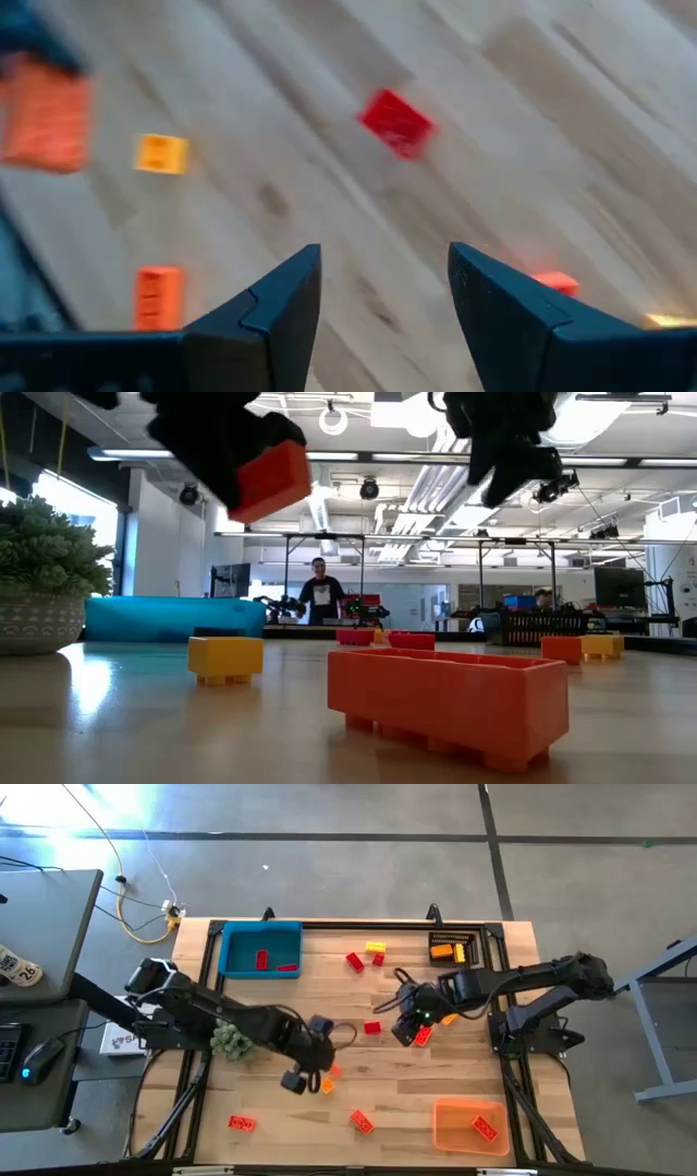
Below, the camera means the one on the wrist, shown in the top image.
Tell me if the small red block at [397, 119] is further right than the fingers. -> yes
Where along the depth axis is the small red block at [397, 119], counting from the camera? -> 9.9 in
